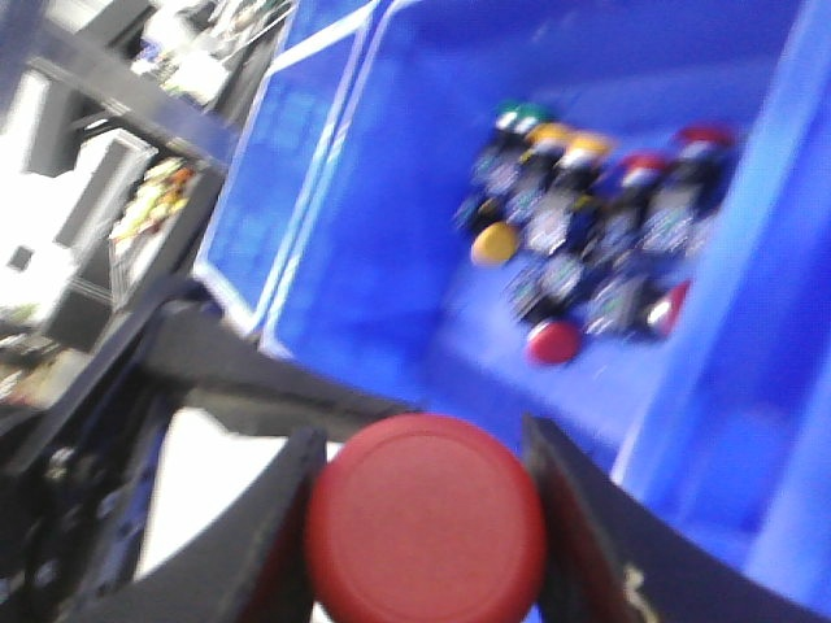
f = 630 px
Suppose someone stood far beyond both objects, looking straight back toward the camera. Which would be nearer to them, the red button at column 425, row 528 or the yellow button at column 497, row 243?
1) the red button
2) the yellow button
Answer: 2) the yellow button
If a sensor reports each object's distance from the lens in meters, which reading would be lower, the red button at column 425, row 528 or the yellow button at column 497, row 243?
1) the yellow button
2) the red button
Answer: 2) the red button
